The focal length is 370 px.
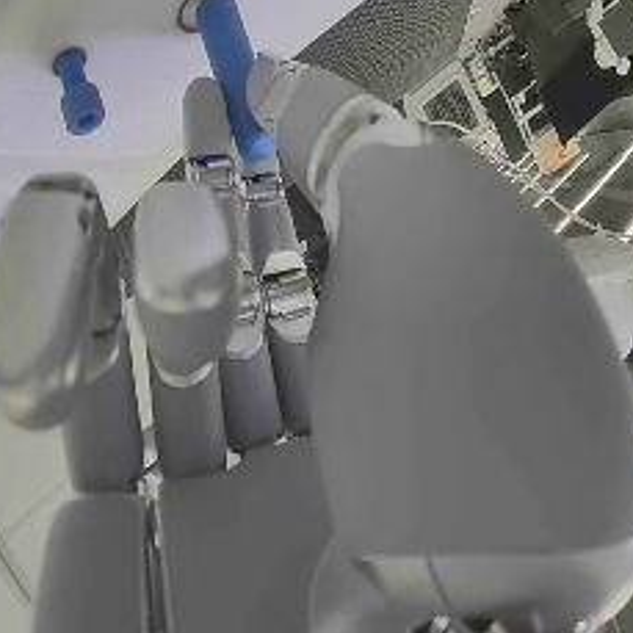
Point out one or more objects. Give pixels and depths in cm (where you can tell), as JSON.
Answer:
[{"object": "long blue pin", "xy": [228, 73]}, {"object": "short blue peg", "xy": [78, 89], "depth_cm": 9.2}]

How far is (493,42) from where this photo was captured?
2306mm

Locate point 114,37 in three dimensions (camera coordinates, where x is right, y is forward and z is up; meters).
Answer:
(-0.070, 0.099, 0.071)

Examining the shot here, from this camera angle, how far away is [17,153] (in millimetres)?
115

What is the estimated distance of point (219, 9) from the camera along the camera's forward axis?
109 millimetres

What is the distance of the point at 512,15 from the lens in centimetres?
184.7

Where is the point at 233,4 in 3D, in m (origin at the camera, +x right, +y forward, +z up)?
(-0.032, 0.111, 0.088)

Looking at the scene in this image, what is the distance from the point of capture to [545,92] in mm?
1896

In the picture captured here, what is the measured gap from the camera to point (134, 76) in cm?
12.3

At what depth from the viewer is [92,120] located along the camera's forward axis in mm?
98

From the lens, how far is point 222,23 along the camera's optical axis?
110 millimetres
